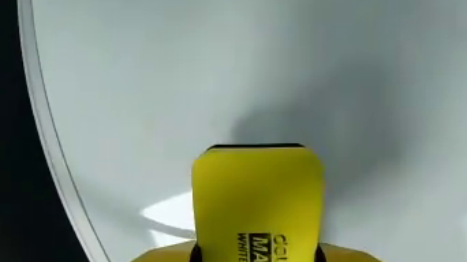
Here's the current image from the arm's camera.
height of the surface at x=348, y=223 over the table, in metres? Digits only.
0.000

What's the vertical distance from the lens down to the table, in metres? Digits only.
0.161

